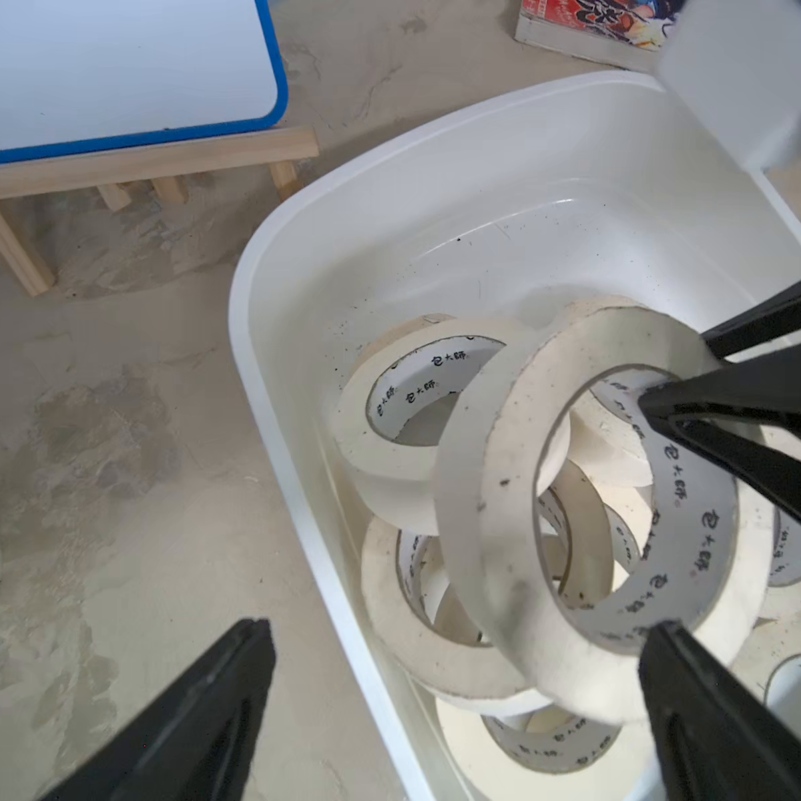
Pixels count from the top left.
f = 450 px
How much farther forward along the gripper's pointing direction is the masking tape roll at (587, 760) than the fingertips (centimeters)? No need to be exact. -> 5 cm
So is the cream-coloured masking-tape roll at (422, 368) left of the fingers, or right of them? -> Left
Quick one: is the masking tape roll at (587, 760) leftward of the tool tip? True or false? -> False
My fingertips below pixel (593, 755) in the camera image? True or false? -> False
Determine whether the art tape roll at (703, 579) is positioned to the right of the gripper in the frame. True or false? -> True
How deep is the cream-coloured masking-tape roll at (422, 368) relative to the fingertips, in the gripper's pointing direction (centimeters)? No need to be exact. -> 16 cm
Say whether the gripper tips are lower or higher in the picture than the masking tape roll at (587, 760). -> Higher
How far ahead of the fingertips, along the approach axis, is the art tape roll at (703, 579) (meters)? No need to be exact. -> 0.05 m
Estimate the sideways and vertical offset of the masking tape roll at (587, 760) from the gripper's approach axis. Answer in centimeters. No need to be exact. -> Right 6 cm; down 15 cm
